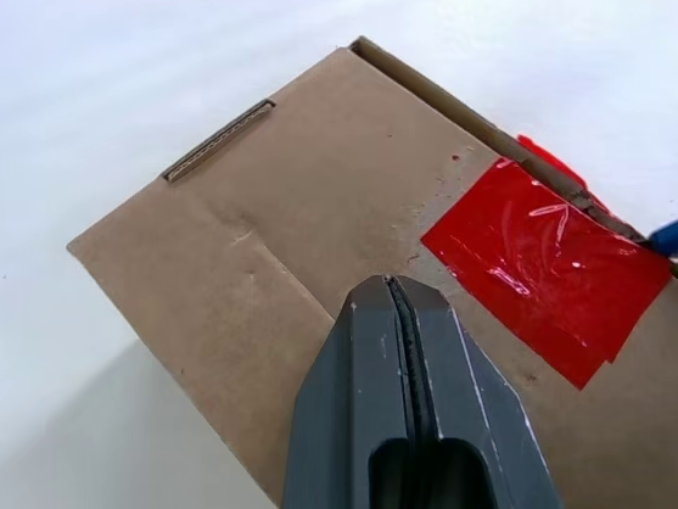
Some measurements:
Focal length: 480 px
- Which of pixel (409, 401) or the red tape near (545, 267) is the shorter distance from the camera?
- pixel (409, 401)
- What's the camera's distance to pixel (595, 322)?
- 0.101 meters
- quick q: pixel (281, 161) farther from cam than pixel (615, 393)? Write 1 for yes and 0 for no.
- 1
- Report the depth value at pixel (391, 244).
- 0.112 meters
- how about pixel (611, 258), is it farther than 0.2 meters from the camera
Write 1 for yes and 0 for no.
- 0
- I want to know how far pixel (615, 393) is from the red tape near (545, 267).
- 0.030 meters
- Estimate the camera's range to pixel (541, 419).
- 0.094 meters
